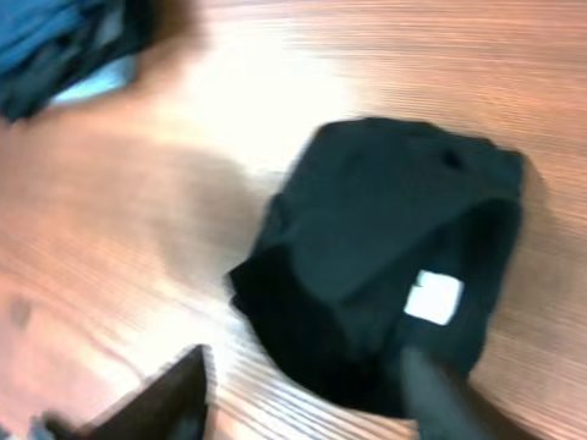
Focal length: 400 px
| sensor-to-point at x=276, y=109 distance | 351 millimeters |
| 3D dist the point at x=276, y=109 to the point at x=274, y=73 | 32 millimeters |
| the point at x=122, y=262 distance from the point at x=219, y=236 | 129 millimeters |
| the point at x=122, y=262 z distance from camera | 433 millimeters |
